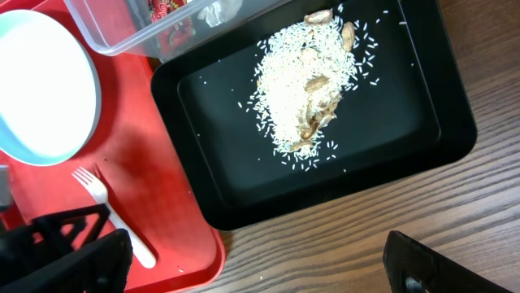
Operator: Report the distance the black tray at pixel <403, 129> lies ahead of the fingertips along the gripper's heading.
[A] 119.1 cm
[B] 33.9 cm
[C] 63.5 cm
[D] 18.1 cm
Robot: [D]
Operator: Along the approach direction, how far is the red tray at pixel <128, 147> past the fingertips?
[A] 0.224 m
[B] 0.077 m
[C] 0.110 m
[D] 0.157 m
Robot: [A]
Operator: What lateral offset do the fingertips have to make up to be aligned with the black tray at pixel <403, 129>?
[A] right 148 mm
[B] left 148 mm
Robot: [A]
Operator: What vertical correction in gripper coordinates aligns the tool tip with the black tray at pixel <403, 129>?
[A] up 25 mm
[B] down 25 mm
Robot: [B]
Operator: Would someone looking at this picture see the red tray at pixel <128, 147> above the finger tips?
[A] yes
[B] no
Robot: [A]
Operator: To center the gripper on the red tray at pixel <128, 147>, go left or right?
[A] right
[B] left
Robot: [B]
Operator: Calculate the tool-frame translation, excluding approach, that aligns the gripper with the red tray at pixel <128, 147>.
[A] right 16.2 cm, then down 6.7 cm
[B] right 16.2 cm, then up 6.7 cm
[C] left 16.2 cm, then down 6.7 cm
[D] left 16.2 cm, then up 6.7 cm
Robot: [C]
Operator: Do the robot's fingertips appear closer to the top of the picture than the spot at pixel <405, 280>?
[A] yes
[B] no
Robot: [A]
